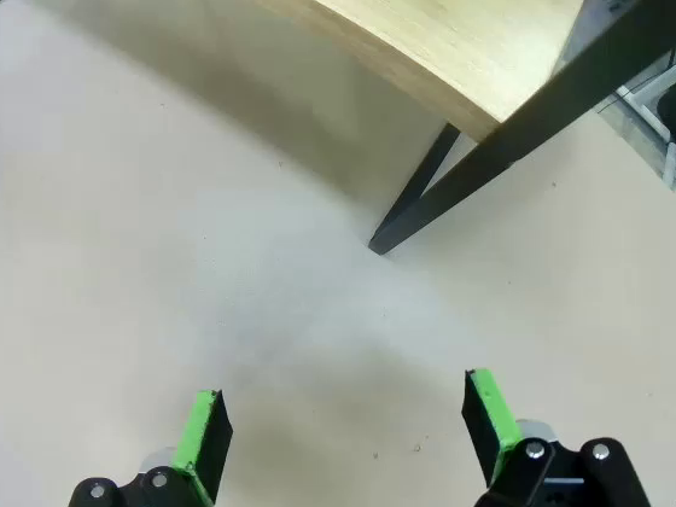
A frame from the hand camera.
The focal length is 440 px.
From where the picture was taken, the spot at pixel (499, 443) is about 4 in away.
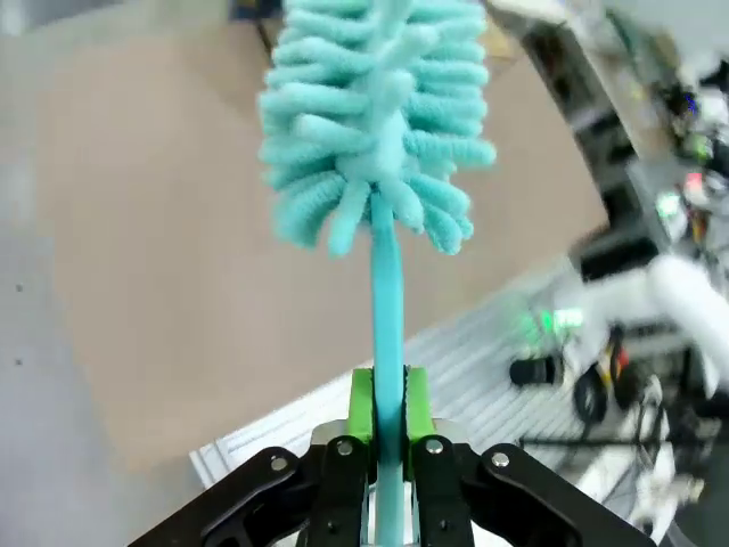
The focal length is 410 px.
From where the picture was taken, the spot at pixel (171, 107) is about 20 in away.
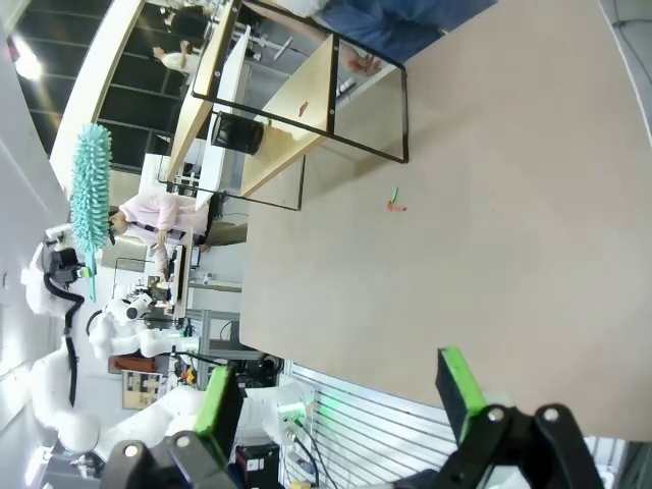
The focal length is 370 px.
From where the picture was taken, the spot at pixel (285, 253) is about 38 in away.
